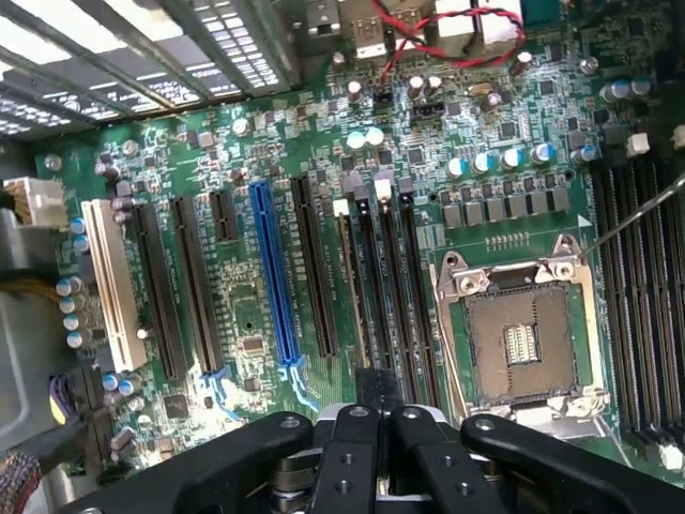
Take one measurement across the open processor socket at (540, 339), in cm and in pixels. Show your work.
Physical size ≈ 7.6 cm
Opposite edges: (446, 353), (596, 332)
Size in the image = √((596 − 446)² + (353 − 332)²) = 151 px
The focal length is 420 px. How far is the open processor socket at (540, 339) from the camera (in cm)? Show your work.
Distance from the camera = focal length × physical size ÷ size in the image = 420 × 7.6 ÷ 151 = 21.1 cm
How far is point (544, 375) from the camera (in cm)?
20.9
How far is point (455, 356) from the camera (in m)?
0.210
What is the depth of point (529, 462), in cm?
9.0
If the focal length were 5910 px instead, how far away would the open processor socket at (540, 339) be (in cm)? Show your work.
Distance from the camera = focal length × physical size ÷ size in the image = 5910 × 7.6 ÷ 151 = 297.5 cm
